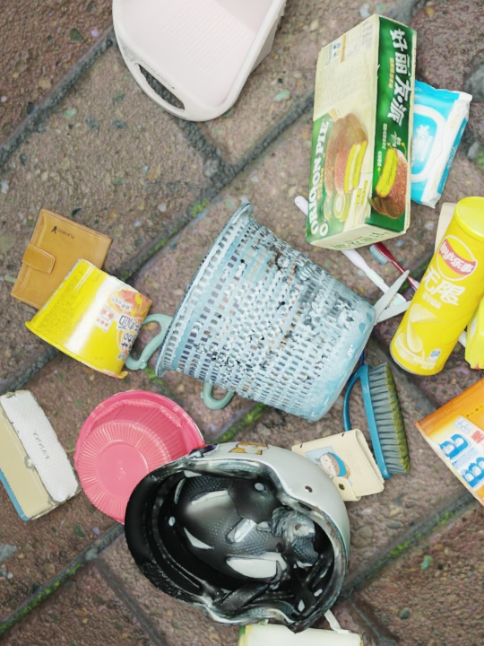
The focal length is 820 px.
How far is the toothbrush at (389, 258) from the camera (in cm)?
100.0
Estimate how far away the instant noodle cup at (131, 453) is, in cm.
109.2
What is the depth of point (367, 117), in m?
0.893
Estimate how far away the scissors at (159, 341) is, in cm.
108.2
